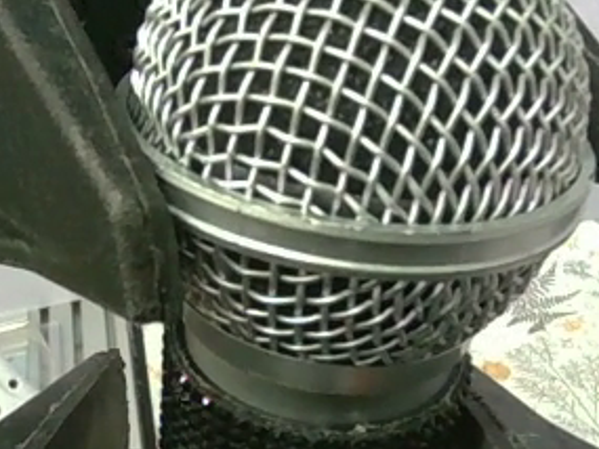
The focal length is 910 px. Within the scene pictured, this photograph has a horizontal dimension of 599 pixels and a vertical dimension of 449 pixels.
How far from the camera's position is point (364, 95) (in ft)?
0.255

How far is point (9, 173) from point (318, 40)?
0.146ft

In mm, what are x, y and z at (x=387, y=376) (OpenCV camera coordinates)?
(9, 16, 94)

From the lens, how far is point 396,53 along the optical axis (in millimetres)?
77

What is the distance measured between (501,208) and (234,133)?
25mm

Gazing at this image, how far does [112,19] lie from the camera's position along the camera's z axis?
15.4cm

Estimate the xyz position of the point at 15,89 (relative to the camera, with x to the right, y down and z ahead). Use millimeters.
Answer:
(-29, -14, 91)

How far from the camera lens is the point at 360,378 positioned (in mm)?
93

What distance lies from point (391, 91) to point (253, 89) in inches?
0.48

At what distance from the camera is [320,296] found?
84 millimetres

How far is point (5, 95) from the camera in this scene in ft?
0.316

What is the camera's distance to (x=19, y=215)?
105mm

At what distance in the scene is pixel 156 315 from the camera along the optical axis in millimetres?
83

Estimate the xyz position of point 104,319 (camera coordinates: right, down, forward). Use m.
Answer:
(-0.176, 0.086, 0.810)

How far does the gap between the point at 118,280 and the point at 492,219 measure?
0.034 m

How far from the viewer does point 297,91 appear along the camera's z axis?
3.09 inches
